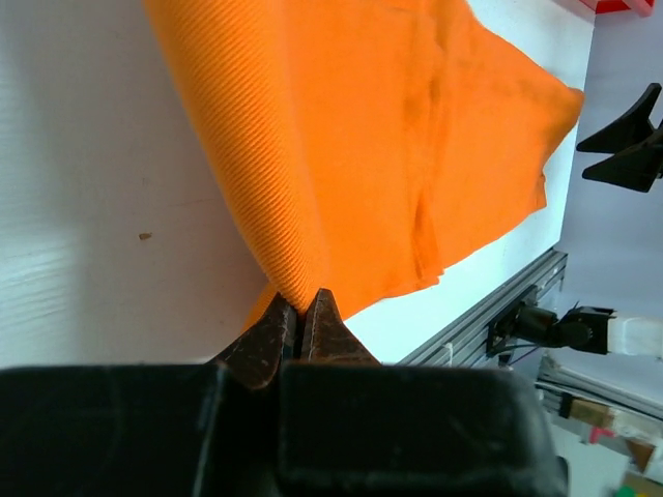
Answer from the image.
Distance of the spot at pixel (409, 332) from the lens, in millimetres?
Depth: 460 millimetres.
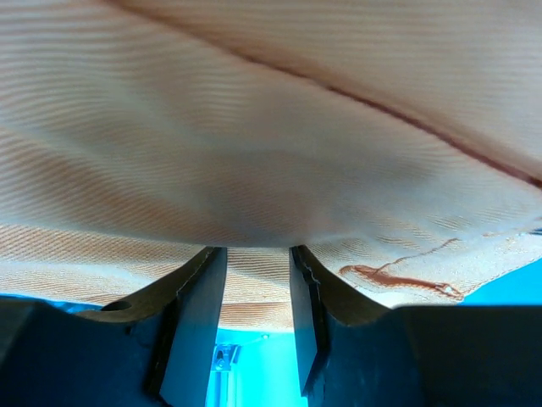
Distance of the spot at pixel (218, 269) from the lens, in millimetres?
Depth: 125 millimetres.
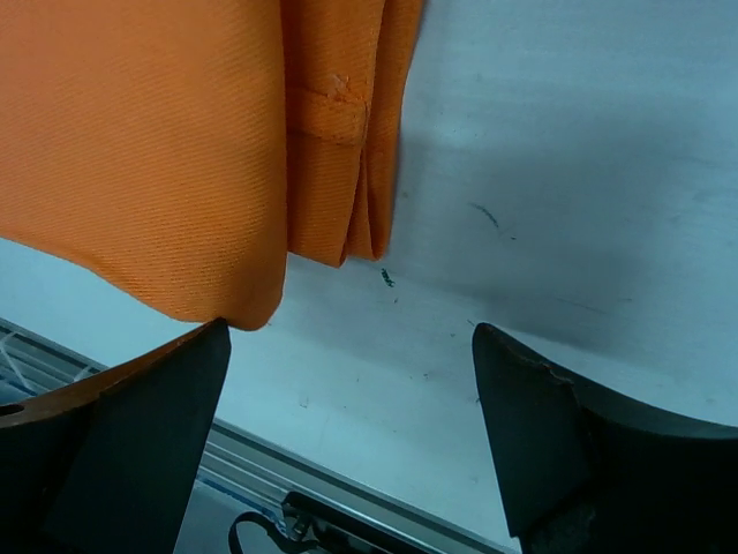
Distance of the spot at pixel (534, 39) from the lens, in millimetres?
Depth: 104 millimetres.
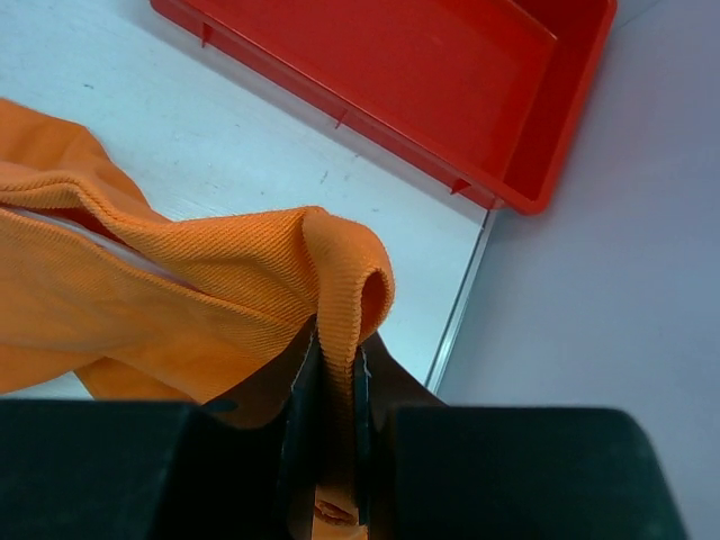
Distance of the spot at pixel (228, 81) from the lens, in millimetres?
Depth: 426 millimetres.
